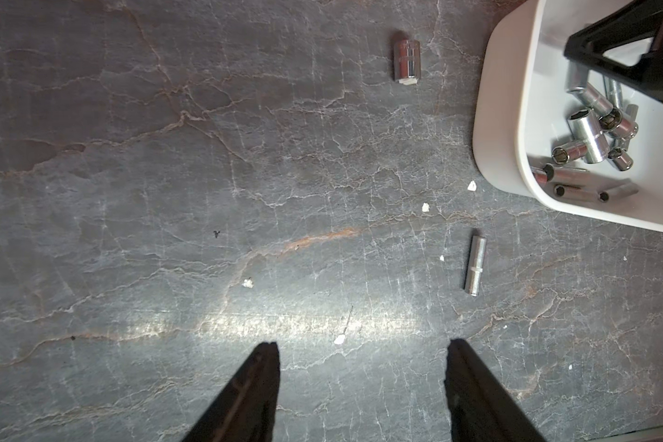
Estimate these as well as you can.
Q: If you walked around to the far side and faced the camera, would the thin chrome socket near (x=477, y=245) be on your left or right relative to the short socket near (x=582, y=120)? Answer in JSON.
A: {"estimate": "right"}
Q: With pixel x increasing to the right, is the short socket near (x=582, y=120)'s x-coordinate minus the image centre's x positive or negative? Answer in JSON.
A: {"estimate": "positive"}
